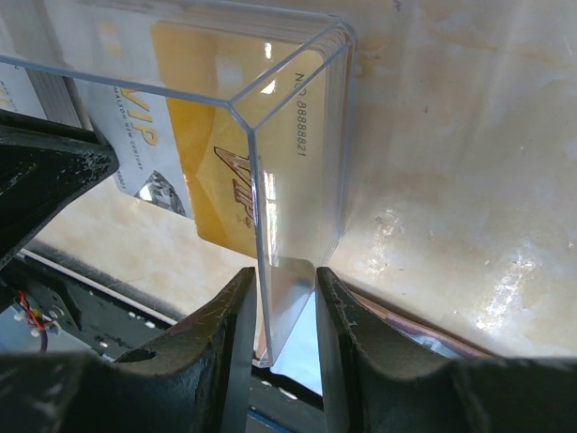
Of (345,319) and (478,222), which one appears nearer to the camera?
(345,319)

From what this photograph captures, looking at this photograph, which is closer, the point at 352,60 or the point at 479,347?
the point at 352,60

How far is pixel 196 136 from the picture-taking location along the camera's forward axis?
135 millimetres

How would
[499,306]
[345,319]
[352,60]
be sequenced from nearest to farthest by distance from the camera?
1. [345,319]
2. [352,60]
3. [499,306]

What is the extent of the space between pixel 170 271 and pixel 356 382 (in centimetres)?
21.5

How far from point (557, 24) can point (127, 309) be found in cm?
33.5

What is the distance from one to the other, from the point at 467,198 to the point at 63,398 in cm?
12.8

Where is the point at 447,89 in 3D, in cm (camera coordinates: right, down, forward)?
(4.5, -3.6, 11.4)

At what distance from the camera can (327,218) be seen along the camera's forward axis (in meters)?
0.15

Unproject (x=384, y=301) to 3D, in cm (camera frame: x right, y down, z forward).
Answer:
(4.4, 3.9, 18.3)

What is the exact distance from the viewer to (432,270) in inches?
6.24

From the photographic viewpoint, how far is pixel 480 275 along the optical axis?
5.87 inches

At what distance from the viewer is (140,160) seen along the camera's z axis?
6.73 inches

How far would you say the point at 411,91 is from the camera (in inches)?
4.71

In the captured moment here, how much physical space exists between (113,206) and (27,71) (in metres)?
0.09

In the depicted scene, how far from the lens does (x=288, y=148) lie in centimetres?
12.1

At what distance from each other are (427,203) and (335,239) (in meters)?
0.04

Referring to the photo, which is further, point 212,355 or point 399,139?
point 399,139

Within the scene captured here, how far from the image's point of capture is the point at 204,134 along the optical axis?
133mm

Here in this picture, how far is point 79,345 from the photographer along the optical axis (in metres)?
0.46

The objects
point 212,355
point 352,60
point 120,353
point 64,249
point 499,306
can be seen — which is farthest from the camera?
point 120,353

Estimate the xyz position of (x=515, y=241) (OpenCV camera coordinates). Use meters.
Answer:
(0.076, 0.008, 0.134)

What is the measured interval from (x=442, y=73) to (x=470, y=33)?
12mm
